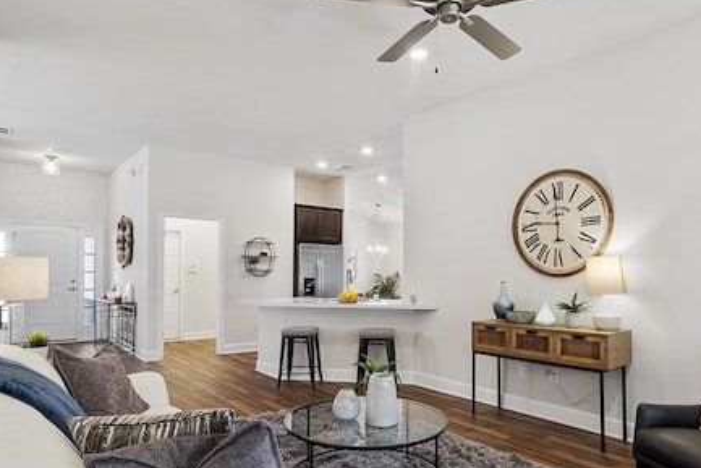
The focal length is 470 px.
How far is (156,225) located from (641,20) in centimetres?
589

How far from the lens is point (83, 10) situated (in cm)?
337

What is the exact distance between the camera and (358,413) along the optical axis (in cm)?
252

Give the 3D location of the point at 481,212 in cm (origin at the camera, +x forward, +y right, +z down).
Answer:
(437, 125, -19)

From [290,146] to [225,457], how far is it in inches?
227

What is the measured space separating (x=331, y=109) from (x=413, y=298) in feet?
7.20

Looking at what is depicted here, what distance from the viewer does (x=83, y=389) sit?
223 cm

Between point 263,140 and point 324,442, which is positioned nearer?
point 324,442

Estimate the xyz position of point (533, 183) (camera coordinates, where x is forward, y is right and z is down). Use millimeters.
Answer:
(3917, 1570, -417)

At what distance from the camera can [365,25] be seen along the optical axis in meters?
3.39

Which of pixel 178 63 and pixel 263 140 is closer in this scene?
pixel 178 63

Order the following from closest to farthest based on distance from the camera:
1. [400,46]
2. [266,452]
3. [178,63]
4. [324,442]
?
[266,452] → [324,442] → [400,46] → [178,63]

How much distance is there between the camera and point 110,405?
87.9 inches

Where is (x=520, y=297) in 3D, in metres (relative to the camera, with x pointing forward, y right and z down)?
(3.95, 1.50, 0.56)

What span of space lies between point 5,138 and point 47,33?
12.2ft

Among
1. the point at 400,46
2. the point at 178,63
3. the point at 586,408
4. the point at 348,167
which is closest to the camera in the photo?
the point at 400,46

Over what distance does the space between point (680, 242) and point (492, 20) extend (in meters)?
1.98

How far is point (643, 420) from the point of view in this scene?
2.33m

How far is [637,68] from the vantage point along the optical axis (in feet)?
11.1

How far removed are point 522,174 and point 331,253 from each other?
15.7ft

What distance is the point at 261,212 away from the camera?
24.8 feet

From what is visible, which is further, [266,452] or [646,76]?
[646,76]

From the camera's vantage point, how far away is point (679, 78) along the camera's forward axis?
3.14 m
